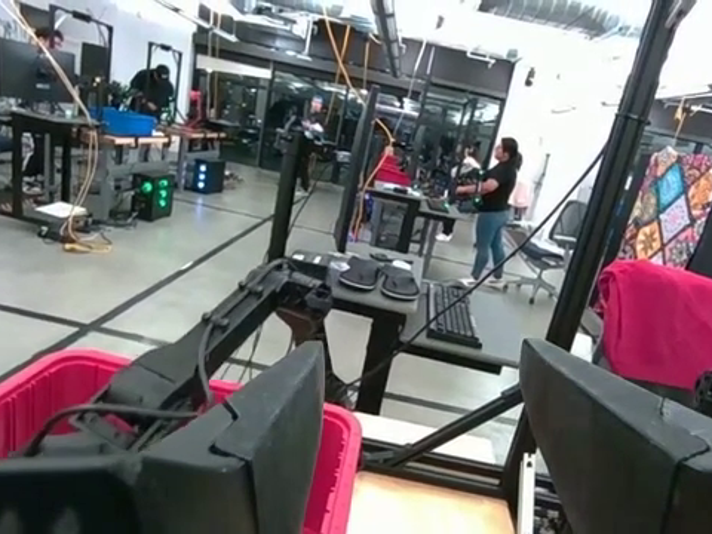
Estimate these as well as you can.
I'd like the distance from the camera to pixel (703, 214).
The camera is 3.41 m from pixel (703, 214).

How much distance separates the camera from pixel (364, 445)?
Maybe 0.91 m.

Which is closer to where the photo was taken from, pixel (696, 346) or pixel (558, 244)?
The closer one is pixel (696, 346).

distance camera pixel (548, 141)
Roughly 5.69 m from the viewpoint.

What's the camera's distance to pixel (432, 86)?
Estimated at 5.86 m.

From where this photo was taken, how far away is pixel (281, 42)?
It's about 6.05 m away.

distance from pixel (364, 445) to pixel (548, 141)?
I'd say 5.62 m.

